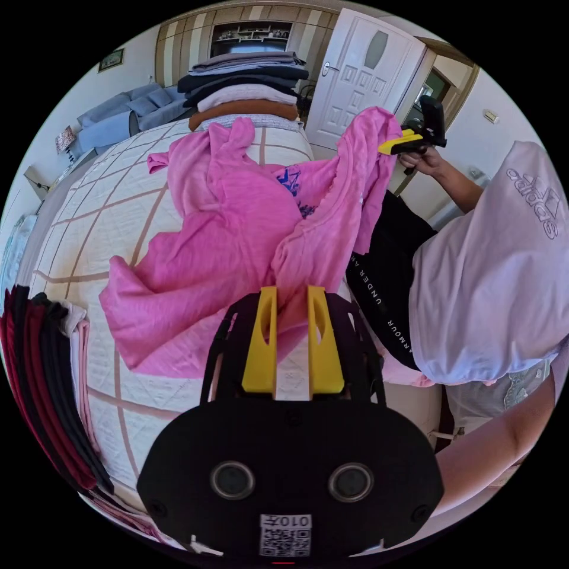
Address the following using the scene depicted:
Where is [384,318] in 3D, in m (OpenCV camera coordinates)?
(0.235, 0.068, 0.356)

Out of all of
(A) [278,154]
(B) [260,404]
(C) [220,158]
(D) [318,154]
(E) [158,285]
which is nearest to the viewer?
(B) [260,404]

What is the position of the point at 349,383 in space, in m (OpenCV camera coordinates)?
(0.027, 0.039, 0.061)

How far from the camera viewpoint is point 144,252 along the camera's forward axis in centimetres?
19.4

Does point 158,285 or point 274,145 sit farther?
point 274,145

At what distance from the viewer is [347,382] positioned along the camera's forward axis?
2.43 inches

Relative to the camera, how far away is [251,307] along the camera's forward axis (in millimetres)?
103

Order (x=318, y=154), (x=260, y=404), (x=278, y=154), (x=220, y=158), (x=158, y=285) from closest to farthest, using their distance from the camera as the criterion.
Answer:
(x=260, y=404), (x=158, y=285), (x=220, y=158), (x=278, y=154), (x=318, y=154)

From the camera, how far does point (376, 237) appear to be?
0.370m

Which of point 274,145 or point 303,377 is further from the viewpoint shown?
point 274,145

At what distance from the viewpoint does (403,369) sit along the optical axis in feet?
1.348

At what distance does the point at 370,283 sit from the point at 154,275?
421mm

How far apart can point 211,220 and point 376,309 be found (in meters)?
0.392

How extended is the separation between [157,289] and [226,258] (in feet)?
0.321

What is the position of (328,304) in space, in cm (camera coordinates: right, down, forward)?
(2.7, 0.9, 10.4)

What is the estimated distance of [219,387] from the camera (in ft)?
0.200

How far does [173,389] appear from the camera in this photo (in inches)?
5.59

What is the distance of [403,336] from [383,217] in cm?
31.0

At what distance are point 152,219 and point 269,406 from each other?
0.325 meters

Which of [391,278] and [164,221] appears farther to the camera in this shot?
[391,278]

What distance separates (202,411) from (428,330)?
365mm

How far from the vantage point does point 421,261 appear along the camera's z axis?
0.291 meters

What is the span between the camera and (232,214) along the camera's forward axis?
20.4cm
